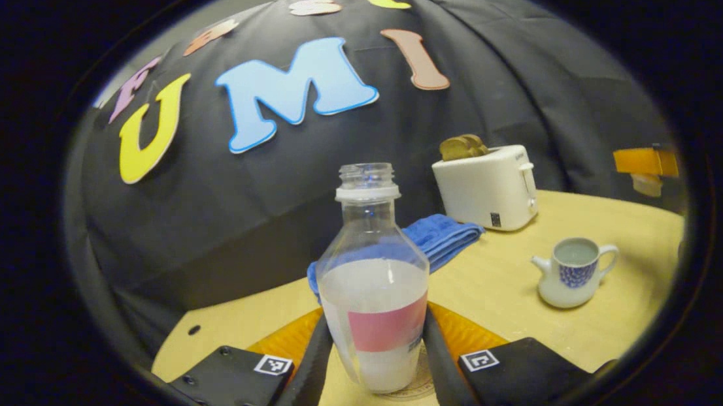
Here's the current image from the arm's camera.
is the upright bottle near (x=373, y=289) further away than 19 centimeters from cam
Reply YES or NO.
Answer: NO.
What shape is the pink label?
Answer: Roughly rectangular
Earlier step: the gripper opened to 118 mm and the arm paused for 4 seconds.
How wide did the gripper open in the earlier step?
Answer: 118 mm
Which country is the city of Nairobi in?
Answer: Kenya
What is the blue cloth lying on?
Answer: The table
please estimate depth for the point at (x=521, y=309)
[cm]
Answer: 14.4
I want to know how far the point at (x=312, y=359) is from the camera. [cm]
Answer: 6.7
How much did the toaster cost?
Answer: Can't tell from the photo
